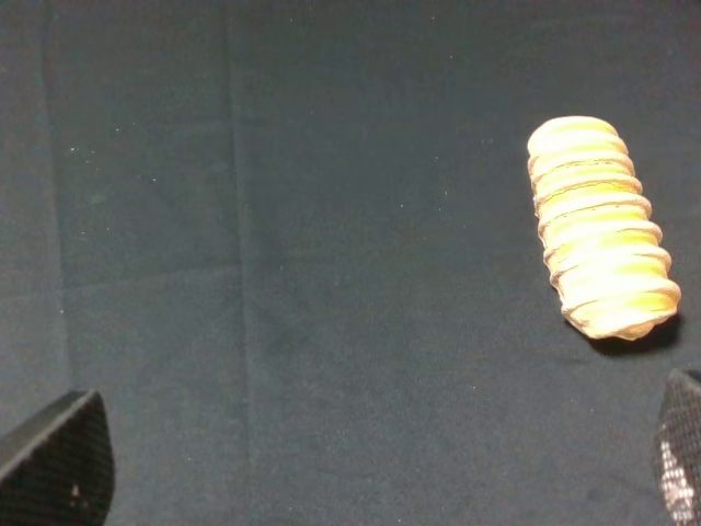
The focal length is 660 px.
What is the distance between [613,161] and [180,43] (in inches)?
12.34

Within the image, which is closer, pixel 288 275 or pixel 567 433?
pixel 567 433

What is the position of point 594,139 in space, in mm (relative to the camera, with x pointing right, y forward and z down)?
(144, 396, -71)

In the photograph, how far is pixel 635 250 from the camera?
0.354 metres

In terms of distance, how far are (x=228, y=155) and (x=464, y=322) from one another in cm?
19.0

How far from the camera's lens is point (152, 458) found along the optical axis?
34.4 centimetres

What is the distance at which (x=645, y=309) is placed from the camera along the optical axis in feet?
1.129

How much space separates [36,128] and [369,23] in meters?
0.248

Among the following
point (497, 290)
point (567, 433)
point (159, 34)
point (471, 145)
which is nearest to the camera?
point (567, 433)

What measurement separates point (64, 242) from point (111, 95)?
0.120 meters

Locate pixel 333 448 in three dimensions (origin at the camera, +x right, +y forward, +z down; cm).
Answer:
(-0.8, 34.7, 9.8)

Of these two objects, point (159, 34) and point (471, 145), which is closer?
point (471, 145)

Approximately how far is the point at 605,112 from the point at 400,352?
22.9 centimetres

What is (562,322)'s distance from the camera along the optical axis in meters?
0.382

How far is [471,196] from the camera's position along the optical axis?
0.426 meters

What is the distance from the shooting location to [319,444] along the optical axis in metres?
0.348

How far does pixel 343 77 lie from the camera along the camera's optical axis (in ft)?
1.567

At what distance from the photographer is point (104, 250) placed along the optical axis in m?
0.405

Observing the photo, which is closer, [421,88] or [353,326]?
[353,326]

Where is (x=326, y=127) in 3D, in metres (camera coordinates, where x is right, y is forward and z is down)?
(-0.015, 0.455, -0.090)

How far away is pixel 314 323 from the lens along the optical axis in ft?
1.252

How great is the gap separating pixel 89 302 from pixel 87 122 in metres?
0.139

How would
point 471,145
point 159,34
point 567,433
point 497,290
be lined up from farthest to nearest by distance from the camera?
point 159,34, point 471,145, point 497,290, point 567,433
